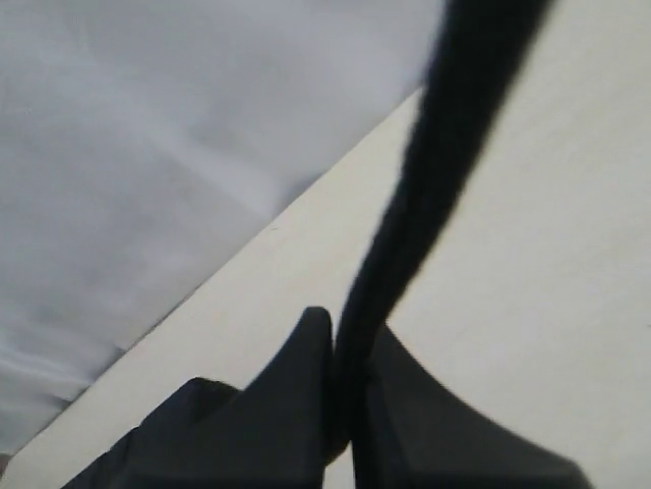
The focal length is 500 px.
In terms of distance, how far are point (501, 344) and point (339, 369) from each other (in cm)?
15.5

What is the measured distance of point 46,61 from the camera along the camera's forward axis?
1.376ft

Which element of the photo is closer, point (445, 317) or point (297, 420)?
point (297, 420)

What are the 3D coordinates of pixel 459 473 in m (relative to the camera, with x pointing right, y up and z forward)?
(0.014, -0.026, 0.052)

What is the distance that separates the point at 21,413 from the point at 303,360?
799mm

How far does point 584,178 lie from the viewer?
0.799ft

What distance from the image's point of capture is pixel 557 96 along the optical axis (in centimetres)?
29.2

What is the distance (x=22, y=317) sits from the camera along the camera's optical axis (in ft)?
2.000

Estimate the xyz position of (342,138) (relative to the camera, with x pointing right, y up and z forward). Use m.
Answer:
(0.017, 0.081, 0.473)

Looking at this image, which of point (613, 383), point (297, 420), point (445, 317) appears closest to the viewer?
point (297, 420)

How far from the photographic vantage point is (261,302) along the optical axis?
1.442 feet

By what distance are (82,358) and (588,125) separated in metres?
0.644

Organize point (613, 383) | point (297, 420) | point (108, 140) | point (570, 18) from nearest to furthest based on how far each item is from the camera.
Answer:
point (297, 420), point (613, 383), point (570, 18), point (108, 140)

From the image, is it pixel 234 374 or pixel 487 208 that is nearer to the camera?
pixel 487 208

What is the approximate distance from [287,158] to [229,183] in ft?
0.214

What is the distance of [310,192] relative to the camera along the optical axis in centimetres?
49.4

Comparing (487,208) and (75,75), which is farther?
(75,75)

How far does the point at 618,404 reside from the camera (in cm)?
17.6

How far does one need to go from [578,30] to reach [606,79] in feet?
0.203

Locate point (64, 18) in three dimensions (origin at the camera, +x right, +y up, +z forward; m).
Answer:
(-0.205, 0.162, 0.400)

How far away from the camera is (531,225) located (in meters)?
0.252

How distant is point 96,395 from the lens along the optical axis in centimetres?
65.1

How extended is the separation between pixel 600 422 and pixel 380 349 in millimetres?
130
